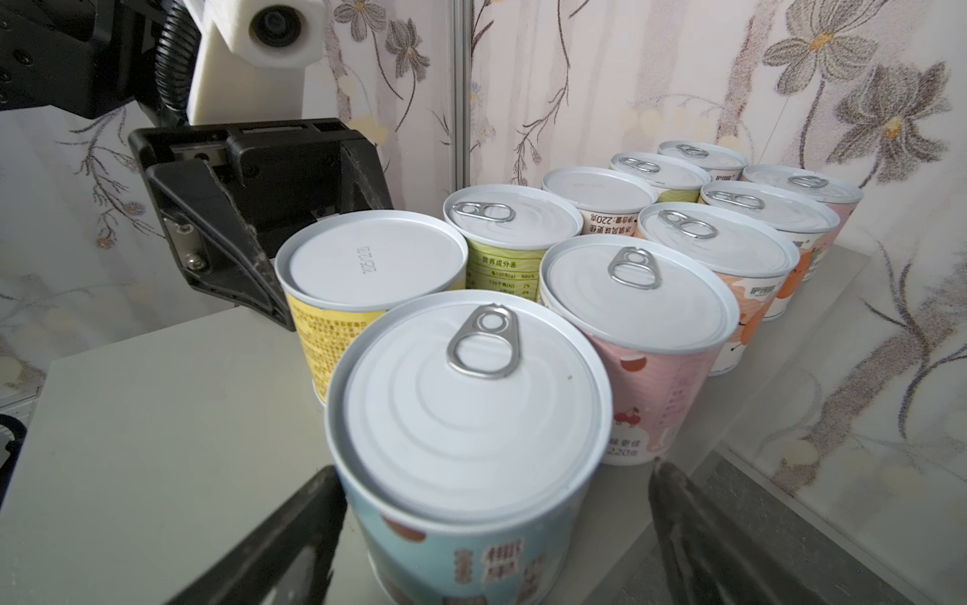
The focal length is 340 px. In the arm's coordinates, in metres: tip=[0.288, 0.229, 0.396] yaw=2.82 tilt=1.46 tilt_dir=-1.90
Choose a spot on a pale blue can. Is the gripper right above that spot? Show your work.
Pale blue can: at (471, 409)
Spot straight below the gripper: (492, 485)
Gap right in the image ≈ -0.007 m
Gap up in the image ≈ 0.007 m
Image right, in the arm's axes = (cos(yaw), sin(yaw)) = (cos(2.82), sin(2.82)) = (-0.949, 0.316)
Image up, in the arm's axes = (-sin(yaw), cos(yaw)) = (-0.316, -0.949)
Move = gap right * image right + gap up * image up = -0.007 * (-0.949, 0.316) + 0.007 * (-0.316, -0.949) = (0.004, -0.009) m
Target = tip + move = (0.288, 0.229) + (0.004, -0.009) = (0.292, 0.220) m
Distance to move = sqrt(0.004^2 + (-0.009)^2) = 0.010 m
Lined up (within 0.02 m)? 0.010 < 0.02, so yes
